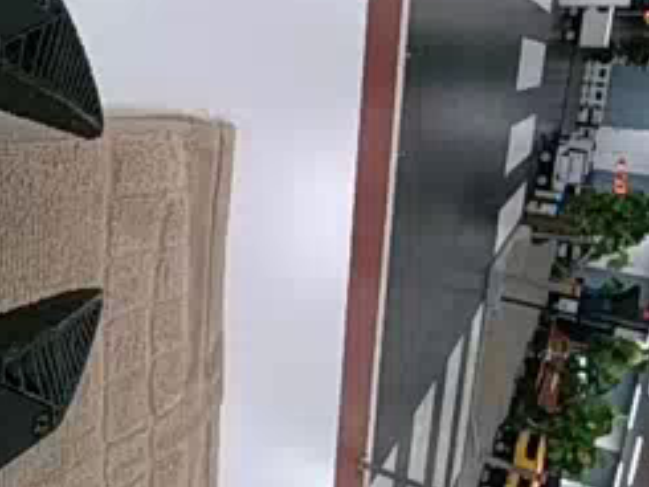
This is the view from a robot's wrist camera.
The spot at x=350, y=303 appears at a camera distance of 9.4 ft.
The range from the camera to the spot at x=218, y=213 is 1.1 ft.
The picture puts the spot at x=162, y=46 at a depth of 0.9 ft.
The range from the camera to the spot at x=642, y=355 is 39.4 ft.
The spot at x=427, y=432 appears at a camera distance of 16.5 ft.
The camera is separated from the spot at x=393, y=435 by 13.2 ft.
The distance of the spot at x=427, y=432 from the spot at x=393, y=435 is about 3.7 ft.
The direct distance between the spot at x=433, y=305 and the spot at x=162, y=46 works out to 14.1 ft.
